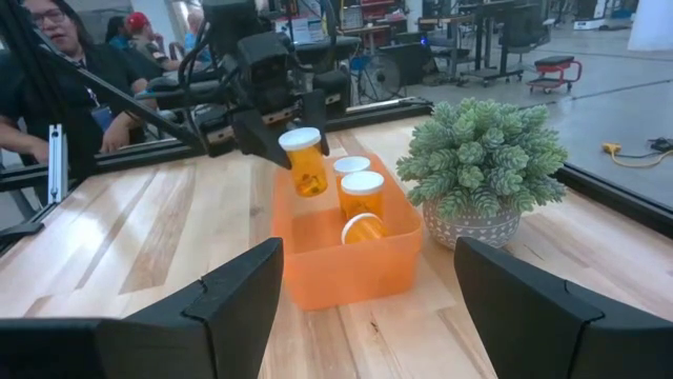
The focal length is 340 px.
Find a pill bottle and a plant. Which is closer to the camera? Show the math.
Pill bottle: pixel (300, 140), depth ~ 35.4 cm
Plant: pixel (487, 153), depth ~ 29.1 cm
Depths: 29.1 < 35.4
Closer to the camera: plant
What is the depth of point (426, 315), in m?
0.282
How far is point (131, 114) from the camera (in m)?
0.658
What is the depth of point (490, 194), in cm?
28.2
